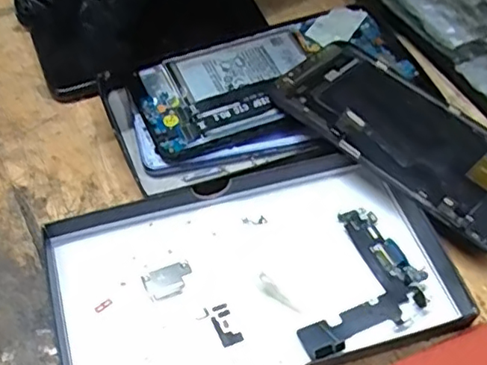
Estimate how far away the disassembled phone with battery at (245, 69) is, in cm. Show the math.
Edge pixels: (150, 137), (408, 54)
True size ~ 15.2 cm
Size in the image = sqrt((408 - 150)**2 + (137 - 54)**2) = 271 px
Focal length ~ 590 px
Depth = focal length * true size / size in the image = 590 * 15.2 / 271 = 33.1 cm
